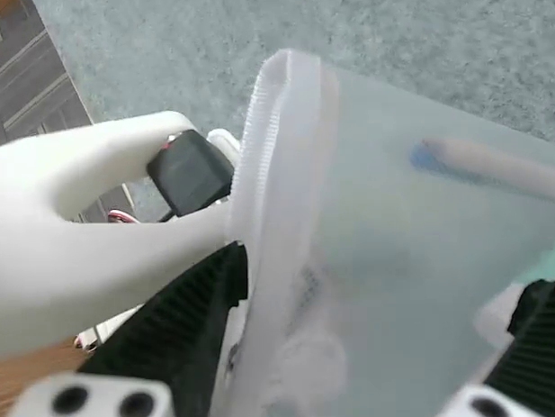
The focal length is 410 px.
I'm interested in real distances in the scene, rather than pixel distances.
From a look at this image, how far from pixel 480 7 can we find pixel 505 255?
153 mm

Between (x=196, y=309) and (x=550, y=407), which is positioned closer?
(x=550, y=407)

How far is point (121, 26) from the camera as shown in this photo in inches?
13.65

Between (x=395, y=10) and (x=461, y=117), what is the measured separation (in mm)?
88

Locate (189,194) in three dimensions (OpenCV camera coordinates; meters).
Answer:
(-0.035, -0.005, 0.164)

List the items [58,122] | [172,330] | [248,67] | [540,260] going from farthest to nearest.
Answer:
[58,122] → [248,67] → [540,260] → [172,330]

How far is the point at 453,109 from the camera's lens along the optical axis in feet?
0.802

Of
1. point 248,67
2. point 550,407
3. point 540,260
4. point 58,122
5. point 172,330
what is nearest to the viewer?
point 550,407

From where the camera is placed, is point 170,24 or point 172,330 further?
point 170,24

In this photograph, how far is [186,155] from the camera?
168mm

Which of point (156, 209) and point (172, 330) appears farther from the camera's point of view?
point (156, 209)

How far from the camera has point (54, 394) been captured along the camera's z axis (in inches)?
2.85

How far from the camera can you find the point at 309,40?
28.6 cm

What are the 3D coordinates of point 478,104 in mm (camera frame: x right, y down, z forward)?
(118, -61, 240)

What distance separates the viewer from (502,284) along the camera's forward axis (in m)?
0.220

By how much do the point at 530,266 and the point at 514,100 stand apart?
94 millimetres

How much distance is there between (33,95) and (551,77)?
1.840 meters

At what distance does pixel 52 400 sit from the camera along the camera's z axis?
2.81 inches

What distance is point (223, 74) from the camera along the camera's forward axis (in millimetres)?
301

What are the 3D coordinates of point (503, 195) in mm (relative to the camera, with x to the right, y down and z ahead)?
(124, -7, 226)

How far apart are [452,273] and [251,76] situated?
186 mm

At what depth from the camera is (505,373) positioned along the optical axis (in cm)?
8.0

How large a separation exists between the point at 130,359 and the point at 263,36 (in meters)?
0.265
